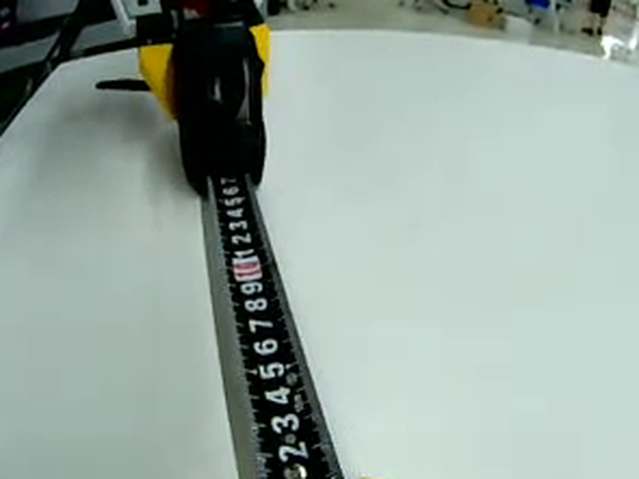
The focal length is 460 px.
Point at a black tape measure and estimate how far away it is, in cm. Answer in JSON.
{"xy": [284, 443], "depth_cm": 12.2}
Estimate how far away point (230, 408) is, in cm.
14.2
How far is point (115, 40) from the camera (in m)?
0.948
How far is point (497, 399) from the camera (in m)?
0.145
